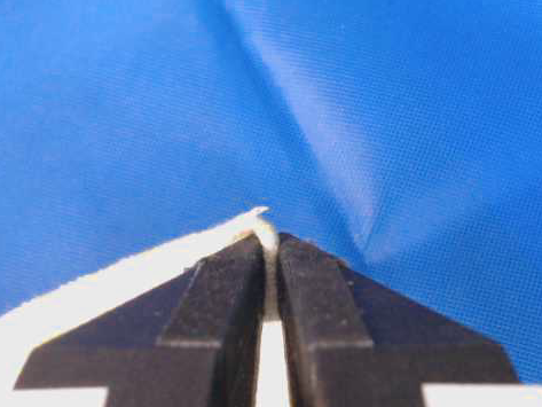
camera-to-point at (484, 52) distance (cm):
27.1
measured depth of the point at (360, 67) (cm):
27.2
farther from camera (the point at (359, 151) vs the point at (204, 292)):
point at (359, 151)
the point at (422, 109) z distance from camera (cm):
26.5
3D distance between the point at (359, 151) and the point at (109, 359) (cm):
18.9
